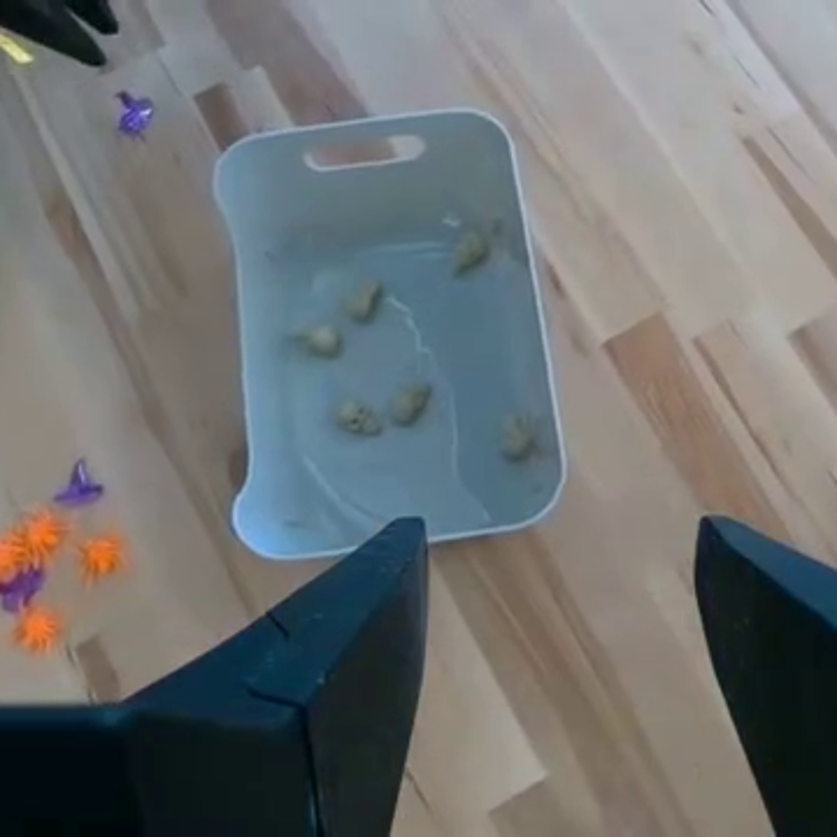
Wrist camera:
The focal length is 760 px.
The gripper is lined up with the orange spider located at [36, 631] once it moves 0.24 m left and 0.17 m down.
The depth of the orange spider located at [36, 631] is 0.37 m.
